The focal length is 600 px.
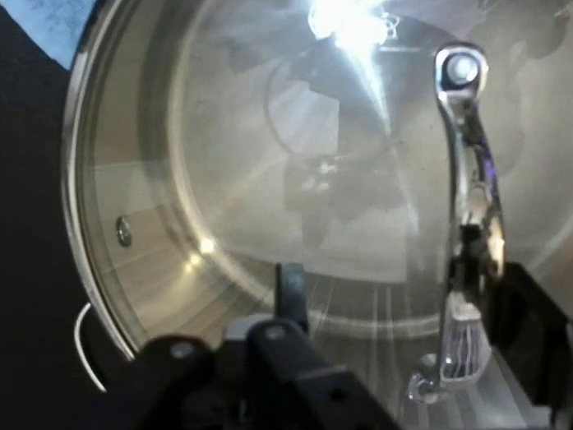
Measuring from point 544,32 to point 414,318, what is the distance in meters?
0.157

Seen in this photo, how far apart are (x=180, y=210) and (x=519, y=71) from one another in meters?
0.181

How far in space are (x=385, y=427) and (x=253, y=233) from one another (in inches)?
9.47

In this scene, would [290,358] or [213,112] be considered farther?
[213,112]

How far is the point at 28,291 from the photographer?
35.8 centimetres

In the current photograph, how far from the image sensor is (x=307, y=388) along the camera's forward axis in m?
0.098

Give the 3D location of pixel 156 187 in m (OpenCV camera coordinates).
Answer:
(-0.063, -0.013, 0.293)

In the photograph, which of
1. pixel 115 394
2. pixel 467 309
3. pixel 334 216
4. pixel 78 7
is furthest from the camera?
pixel 334 216

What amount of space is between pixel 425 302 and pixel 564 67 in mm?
137

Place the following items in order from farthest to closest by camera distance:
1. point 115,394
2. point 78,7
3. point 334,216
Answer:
point 334,216 → point 78,7 → point 115,394

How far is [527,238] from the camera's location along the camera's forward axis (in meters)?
0.320

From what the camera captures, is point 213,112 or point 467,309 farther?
point 213,112

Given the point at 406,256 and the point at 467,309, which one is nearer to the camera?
the point at 467,309

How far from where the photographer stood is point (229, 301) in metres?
0.310

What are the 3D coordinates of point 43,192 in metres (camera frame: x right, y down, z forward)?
(-0.134, -0.012, 0.335)

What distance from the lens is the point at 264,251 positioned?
1.075 feet

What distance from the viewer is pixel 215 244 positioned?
1.044ft

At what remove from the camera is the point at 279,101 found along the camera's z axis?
12.22 inches

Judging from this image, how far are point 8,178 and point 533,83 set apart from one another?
27.9 cm

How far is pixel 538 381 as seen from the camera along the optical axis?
0.471ft

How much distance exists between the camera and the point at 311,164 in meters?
0.322

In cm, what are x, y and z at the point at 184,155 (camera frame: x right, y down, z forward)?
(-5.1, -3.0, 30.5)

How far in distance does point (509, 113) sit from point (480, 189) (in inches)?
5.79
